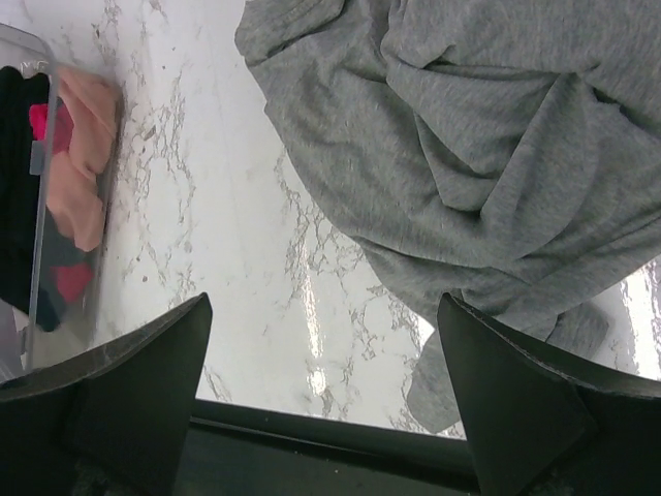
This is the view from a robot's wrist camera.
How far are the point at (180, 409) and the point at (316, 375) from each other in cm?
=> 24.4
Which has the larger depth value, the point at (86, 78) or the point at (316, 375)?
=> point at (86, 78)
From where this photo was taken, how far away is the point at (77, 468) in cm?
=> 7.1
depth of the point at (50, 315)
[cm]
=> 50.4
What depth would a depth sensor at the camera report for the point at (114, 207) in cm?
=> 49.7
